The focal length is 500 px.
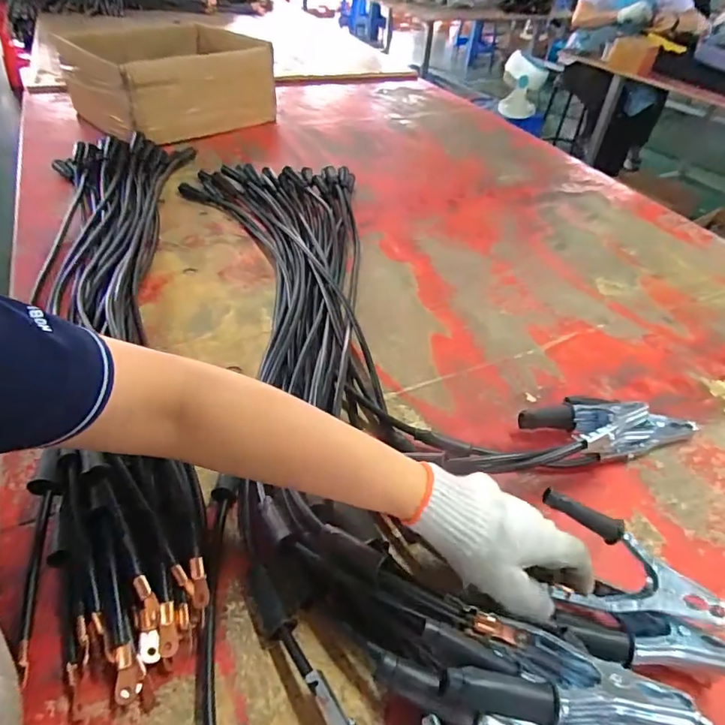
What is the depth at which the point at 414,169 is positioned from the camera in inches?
47.00

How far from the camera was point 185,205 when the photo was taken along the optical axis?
3.153 ft

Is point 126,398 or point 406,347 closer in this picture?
point 126,398

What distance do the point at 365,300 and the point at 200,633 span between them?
48.0 centimetres

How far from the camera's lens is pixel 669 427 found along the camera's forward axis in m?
0.58

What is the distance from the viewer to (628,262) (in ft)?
3.03

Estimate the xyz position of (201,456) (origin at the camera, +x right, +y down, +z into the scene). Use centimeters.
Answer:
(-11.6, 6.8, 36.0)

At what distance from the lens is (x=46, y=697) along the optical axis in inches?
14.12

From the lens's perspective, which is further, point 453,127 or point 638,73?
point 638,73

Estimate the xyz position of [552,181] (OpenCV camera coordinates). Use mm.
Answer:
(451, -430, 1185)

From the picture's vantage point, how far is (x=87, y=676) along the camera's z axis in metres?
0.37

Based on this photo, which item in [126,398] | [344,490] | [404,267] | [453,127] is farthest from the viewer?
[453,127]

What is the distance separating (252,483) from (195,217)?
640mm

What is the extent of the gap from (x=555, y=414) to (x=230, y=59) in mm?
1131

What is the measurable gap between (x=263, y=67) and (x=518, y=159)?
26.68 inches

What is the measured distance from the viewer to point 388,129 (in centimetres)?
141.0

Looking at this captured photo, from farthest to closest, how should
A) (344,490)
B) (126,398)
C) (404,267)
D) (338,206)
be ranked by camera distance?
(338,206) → (404,267) → (344,490) → (126,398)

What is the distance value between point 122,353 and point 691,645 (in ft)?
1.48

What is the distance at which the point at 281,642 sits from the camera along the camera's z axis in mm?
392

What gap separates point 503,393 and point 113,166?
35.19 inches

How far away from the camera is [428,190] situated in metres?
1.09

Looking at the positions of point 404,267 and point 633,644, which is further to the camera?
point 404,267

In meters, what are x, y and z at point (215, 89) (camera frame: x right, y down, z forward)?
(-0.355, -0.660, 1.208)
